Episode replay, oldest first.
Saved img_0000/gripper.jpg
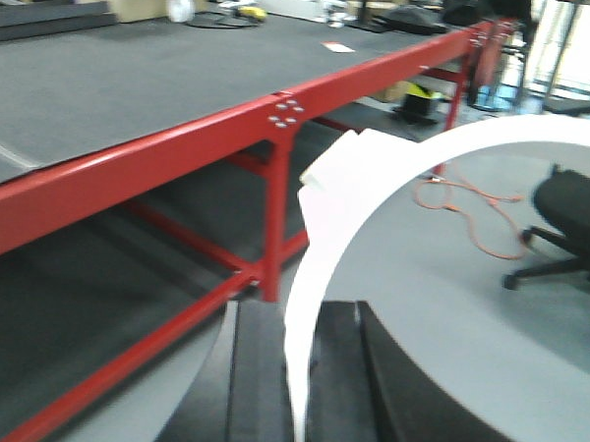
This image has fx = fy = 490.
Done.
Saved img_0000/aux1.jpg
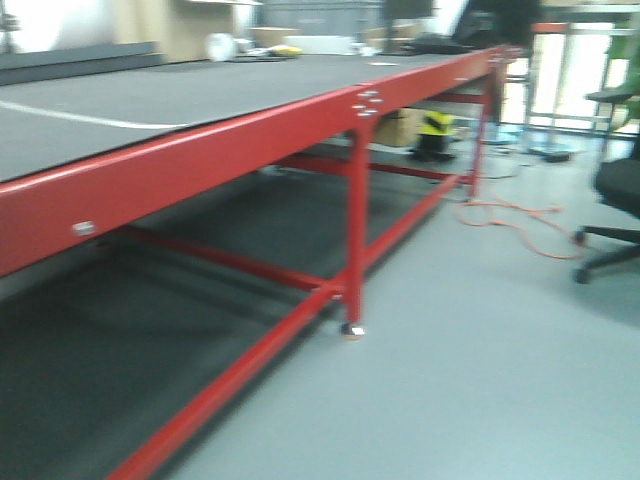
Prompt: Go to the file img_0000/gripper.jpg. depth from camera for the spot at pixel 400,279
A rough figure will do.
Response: That's 199 cm.

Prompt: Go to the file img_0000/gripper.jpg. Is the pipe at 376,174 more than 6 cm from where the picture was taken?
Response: yes

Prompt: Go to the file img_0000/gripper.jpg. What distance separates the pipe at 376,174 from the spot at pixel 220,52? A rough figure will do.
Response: Close to 111 cm.

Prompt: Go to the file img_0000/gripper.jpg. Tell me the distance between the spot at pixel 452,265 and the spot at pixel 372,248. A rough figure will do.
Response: approx 35 cm

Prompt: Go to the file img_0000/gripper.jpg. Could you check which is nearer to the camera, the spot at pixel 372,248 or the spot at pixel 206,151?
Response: The spot at pixel 206,151 is in front.

